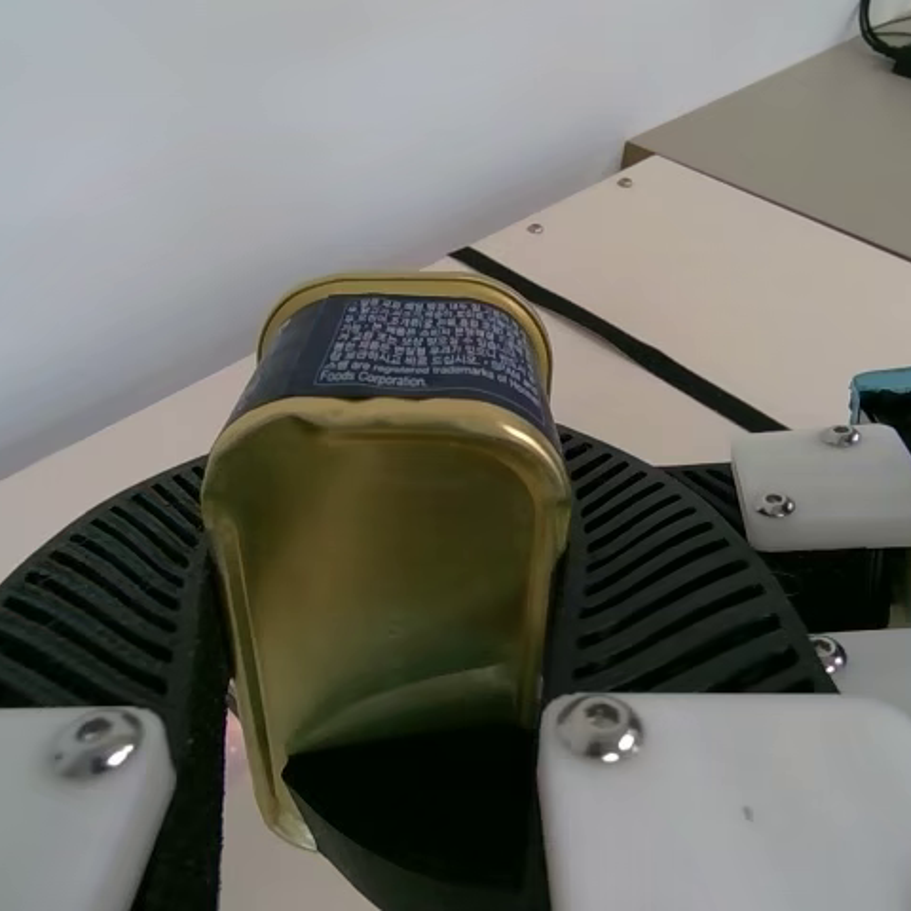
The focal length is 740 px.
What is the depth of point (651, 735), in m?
0.064
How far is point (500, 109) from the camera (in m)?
0.640
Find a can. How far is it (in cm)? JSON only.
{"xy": [388, 492], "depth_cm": 9.7}
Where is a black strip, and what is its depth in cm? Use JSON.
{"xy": [642, 352], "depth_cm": 54.1}
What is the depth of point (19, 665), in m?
0.081
